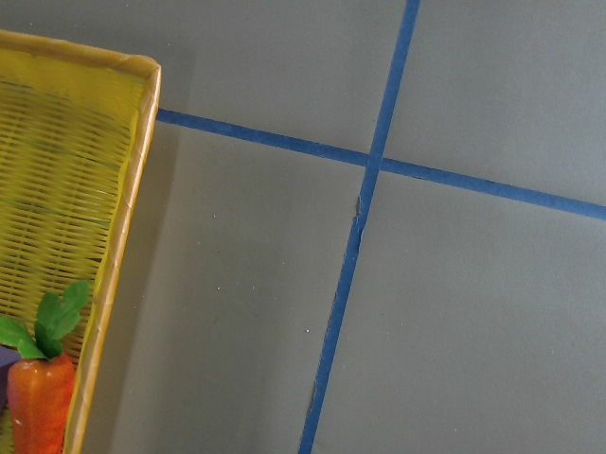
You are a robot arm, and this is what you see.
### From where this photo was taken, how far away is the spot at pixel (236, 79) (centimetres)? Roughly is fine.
34 cm

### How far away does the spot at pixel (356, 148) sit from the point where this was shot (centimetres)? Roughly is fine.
34 cm

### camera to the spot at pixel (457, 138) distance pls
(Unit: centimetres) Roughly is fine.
34 cm

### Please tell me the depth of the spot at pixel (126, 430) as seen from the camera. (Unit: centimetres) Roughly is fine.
35 cm

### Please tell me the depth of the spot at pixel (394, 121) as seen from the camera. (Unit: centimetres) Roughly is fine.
34 cm

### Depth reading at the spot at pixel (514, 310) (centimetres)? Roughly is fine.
34 cm

